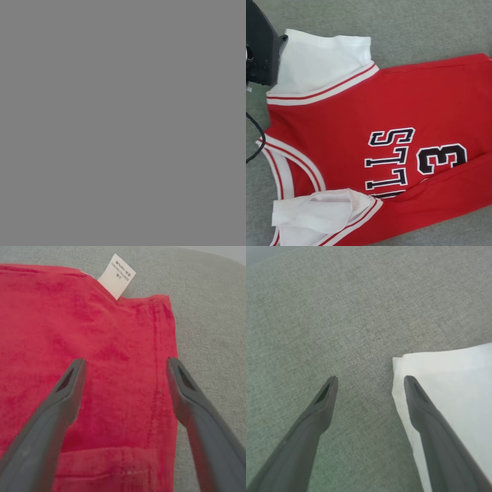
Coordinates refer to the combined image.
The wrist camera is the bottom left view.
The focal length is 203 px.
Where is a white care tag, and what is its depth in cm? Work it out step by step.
Location: (117, 276)
Edges: (106, 289), (126, 263)
Size in pixels = sqrt((126 - 106)^2 + (289 - 263)^2) = 33 px
True size: about 2.9 cm
Distance from the camera = focal length * true size / size in pixels = 203 * 2.9 / 33 = 17.8 cm
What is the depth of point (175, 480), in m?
0.114
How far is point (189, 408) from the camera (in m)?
0.080
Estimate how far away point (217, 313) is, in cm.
21.8
